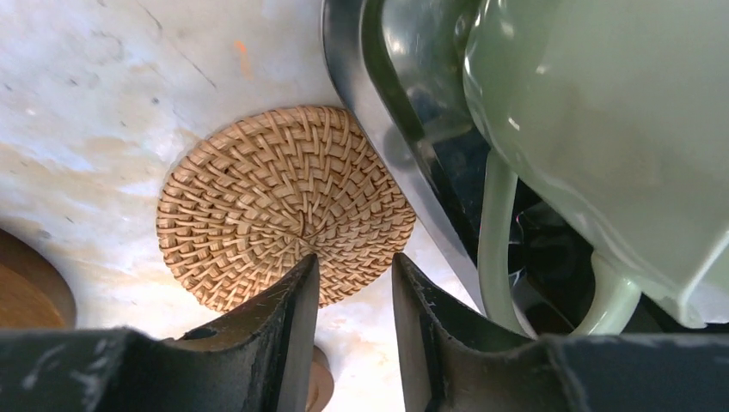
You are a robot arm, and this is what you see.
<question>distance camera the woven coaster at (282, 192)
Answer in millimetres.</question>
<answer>About 127 mm.</answer>
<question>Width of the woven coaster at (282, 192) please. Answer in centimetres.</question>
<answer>Something like 8.5 cm.</answer>
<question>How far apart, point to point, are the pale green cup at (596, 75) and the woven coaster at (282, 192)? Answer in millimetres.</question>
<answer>About 94 mm apart.</answer>
